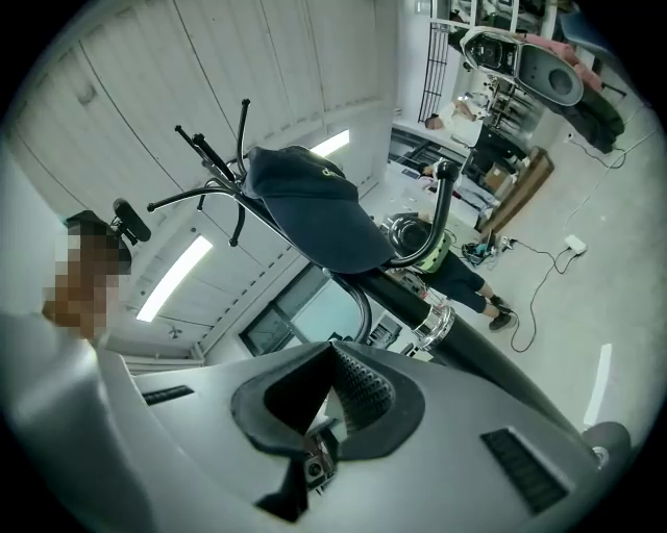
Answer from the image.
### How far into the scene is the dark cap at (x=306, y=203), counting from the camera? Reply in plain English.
I'd estimate 0.14 m.

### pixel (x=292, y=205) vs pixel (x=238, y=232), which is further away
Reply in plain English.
My answer is pixel (x=238, y=232).

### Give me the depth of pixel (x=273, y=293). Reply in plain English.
Somewhere near 2.95 m.

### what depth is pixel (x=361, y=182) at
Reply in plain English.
The camera is 3.39 m from pixel (x=361, y=182).

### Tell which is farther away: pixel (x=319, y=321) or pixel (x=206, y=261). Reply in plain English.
Pixel (x=319, y=321) is the more distant one.

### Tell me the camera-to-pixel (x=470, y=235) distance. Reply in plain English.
Maybe 2.23 m.

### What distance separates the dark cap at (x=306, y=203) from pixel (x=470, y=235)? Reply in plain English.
Roughly 3.26 m.

